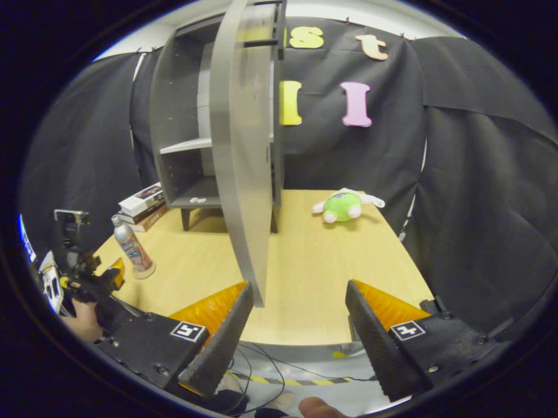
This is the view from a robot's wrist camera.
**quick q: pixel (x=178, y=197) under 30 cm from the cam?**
No

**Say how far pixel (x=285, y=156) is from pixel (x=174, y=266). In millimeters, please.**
It's about 680 mm.

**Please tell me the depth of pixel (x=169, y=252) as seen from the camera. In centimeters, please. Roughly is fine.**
Looks like 49 cm.

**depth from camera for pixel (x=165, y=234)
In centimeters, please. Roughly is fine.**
Roughly 57 cm.

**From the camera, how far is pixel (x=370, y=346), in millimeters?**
Close to 67 mm.

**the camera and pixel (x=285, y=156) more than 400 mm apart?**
Yes

